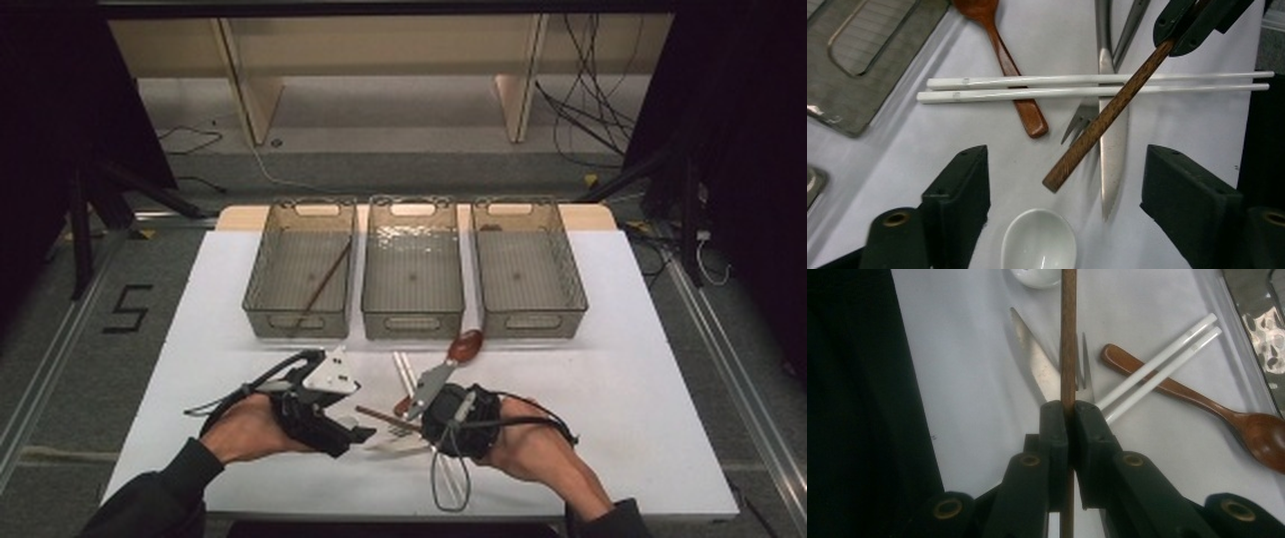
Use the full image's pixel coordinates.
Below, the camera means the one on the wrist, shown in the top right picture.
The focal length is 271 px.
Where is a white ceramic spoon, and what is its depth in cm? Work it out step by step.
Location: (1041, 250)
Edges: (1001, 250), (1076, 250)
Apparent size = 1076 − 1001 = 75 px
Real size ≈ 4.3 cm
Distance from the camera = focal length × real size / apparent size = 271 × 4.3 / 75 = 15.5 cm
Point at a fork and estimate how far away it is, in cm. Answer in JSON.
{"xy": [1080, 122], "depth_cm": 19.7}
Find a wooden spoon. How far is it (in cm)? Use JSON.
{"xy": [998, 45], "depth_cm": 21.4}
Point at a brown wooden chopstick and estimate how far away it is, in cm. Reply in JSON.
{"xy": [1105, 117], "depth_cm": 11.1}
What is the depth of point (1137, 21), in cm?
22.6
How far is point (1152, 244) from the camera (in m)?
0.166
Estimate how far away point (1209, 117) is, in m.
0.195
